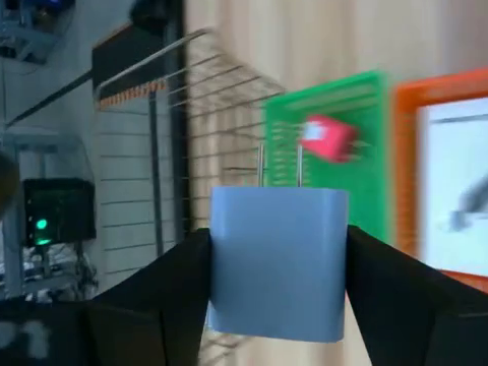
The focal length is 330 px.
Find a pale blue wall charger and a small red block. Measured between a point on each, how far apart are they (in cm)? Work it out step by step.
Pale blue wall charger: at (278, 263), depth ≈ 9.5 cm
Small red block: at (330, 137), depth ≈ 28.4 cm
Gap across the image ≈ 8.9 cm
Depth gap = 28.4 − 9.5 = 18.9 cm
Total distance = √(gap across the image² + depth gap²) = √(8.9² + 18.9²) = 20.9 cm
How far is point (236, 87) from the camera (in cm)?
40.7
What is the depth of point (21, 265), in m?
2.549
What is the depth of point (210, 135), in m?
0.440
